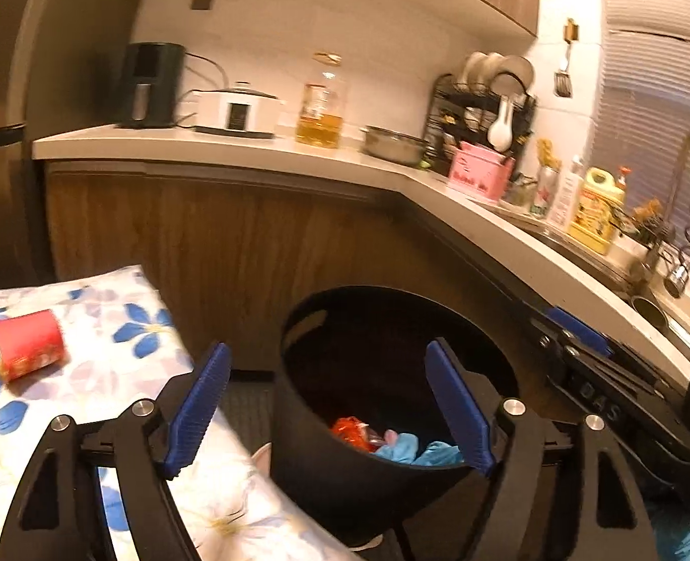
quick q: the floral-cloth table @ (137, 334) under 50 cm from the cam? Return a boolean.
true

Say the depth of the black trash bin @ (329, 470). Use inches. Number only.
7.4

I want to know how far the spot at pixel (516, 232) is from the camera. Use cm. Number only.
44.9

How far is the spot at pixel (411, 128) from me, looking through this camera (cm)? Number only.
124.9

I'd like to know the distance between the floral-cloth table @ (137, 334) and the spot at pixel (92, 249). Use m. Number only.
0.563

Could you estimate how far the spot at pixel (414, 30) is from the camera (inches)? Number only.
39.8

